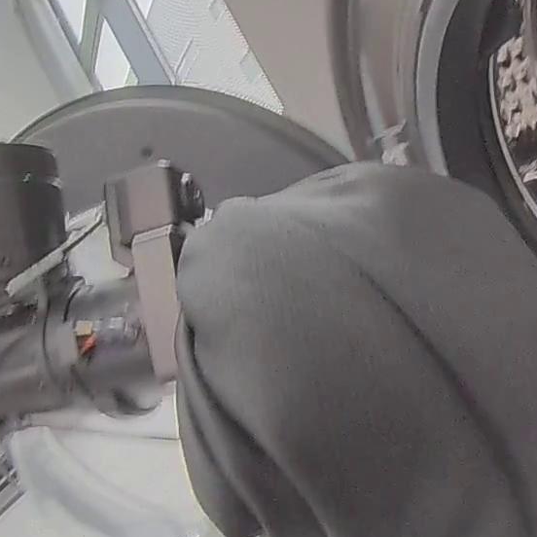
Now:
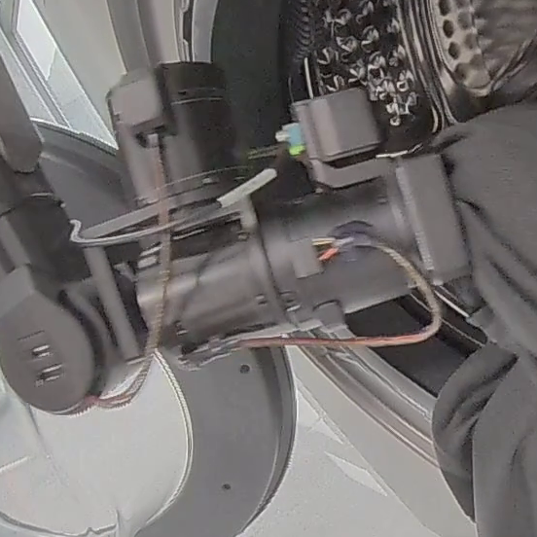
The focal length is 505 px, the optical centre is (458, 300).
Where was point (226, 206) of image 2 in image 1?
moved
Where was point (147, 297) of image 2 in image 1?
moved
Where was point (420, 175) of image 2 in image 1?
moved
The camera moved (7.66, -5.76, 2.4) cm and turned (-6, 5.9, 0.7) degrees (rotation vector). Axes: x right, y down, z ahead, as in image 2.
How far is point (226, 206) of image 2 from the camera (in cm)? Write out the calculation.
In image 1: it moved, so can't triangulate
Depth by eye ≈ 18.8 cm
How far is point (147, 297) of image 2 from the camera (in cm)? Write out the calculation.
In image 1: it moved, so can't triangulate
Depth by eye ≈ 18.7 cm
